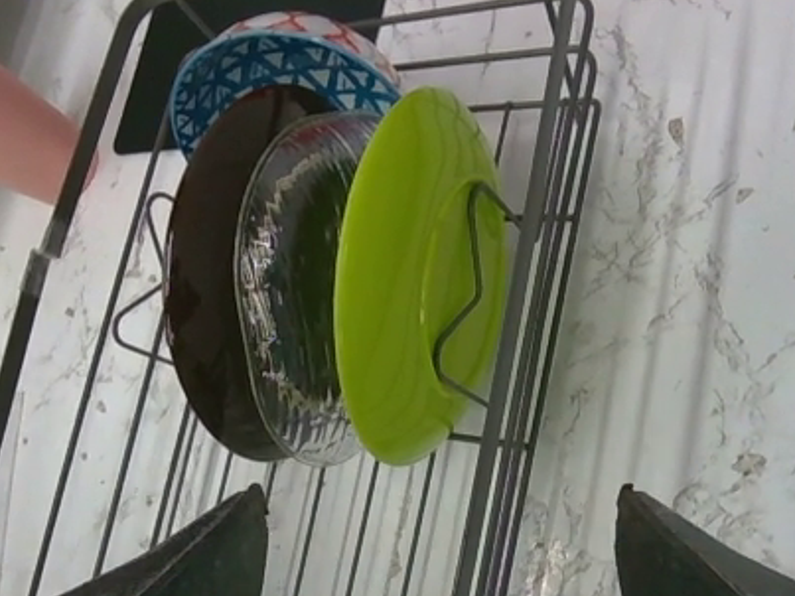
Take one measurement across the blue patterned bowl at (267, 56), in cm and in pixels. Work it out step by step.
Actual size ~ 9.8 cm
Edges: (168, 96), (381, 54)
Apparent size = sqrt((381 - 168)**2 + (96 - 54)**2) = 217 px
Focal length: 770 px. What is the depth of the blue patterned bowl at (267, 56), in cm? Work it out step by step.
Distance = focal length * actual size / apparent size = 770 * 9.8 / 217 = 34.8 cm
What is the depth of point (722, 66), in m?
0.36
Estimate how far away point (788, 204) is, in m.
0.33
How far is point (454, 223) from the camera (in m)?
0.29
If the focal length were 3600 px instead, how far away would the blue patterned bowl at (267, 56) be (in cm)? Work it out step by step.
Distance = focal length * actual size / apparent size = 3600 * 9.8 / 217 = 162.6 cm
